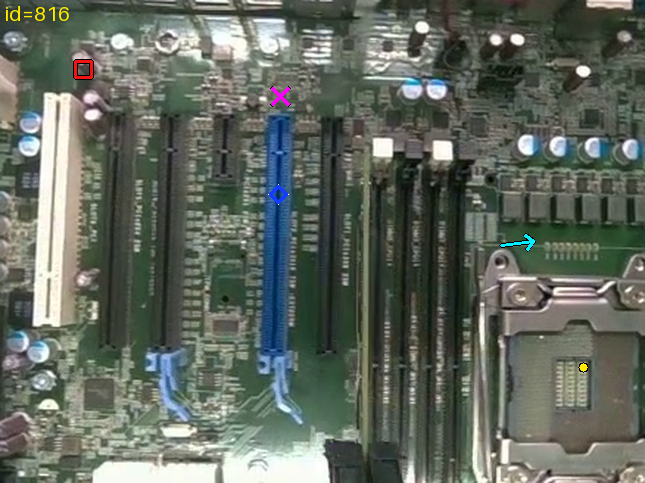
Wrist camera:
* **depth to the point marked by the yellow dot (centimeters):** 22.1
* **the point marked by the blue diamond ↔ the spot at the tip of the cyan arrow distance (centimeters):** 10.1
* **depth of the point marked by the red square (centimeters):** 22.3
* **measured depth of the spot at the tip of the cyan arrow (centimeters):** 22.6
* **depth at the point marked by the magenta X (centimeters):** 22.9
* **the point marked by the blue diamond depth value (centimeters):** 22.1
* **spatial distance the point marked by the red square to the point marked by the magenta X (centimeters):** 7.6
